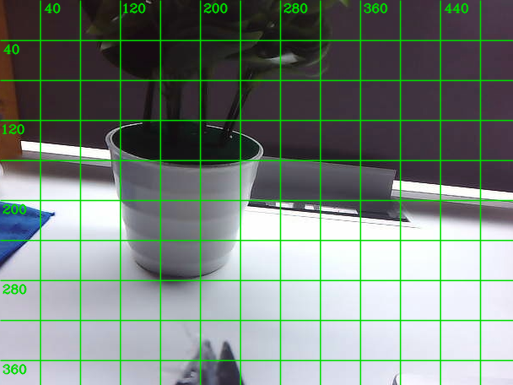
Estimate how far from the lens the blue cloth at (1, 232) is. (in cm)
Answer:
44.5 centimeters
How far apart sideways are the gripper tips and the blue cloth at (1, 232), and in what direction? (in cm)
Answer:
28.4 centimeters to the left
